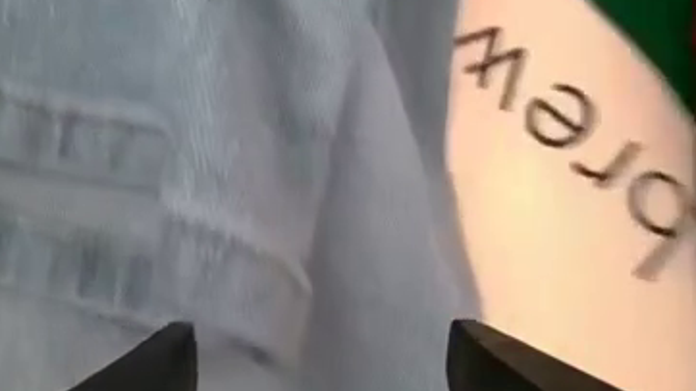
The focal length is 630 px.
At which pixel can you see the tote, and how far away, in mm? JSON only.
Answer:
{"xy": [569, 160], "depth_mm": 216}

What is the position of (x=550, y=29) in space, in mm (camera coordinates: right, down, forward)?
(65, -53, 221)

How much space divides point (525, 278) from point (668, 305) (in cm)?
6.1

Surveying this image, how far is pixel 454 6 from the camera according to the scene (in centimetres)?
20.4

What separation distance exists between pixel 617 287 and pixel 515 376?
14.6 centimetres

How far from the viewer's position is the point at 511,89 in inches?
8.28

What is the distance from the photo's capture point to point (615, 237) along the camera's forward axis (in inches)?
8.63

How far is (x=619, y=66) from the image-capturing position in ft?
0.76

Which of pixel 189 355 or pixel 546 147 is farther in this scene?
pixel 546 147

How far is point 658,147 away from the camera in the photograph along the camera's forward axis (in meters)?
0.23

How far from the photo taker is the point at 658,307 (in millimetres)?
224

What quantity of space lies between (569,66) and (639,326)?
89mm

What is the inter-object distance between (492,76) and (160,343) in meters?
0.15

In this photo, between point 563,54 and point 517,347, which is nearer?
point 517,347

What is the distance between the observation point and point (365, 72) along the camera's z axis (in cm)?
18.0

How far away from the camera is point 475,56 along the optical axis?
20.6 cm

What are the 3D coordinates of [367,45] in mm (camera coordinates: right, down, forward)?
(5, -42, 182)
